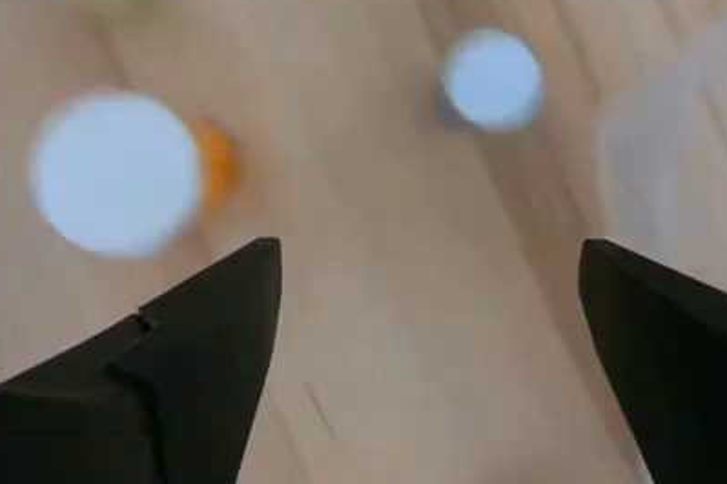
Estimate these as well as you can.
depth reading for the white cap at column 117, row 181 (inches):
6.2
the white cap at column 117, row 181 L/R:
left
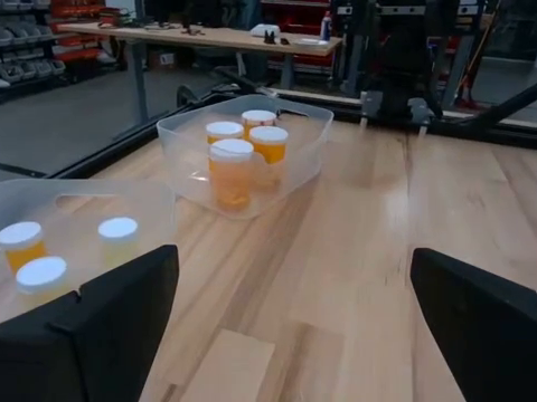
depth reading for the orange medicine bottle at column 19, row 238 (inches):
9.5
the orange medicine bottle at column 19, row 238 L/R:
left
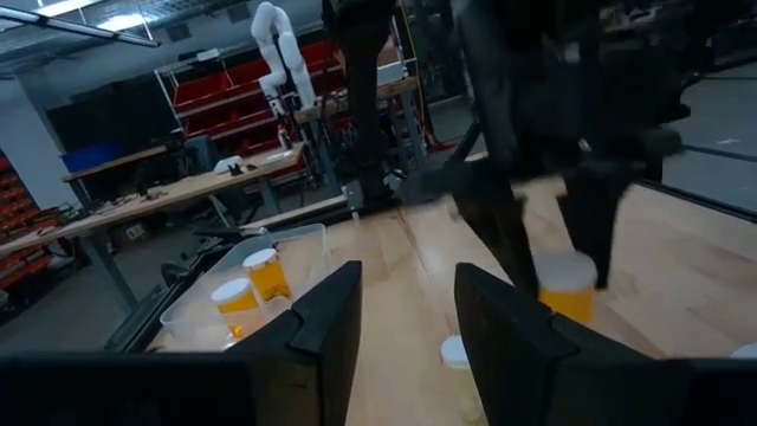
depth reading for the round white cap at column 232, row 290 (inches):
17.2
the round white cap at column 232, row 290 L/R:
left
